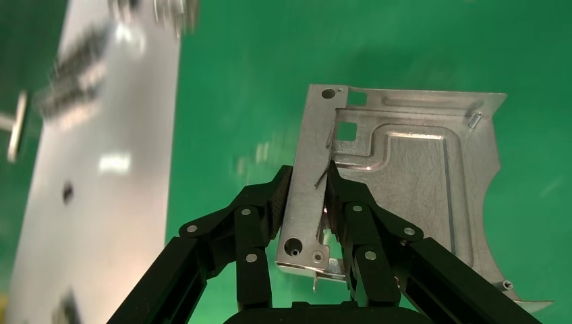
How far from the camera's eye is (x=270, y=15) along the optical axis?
330mm
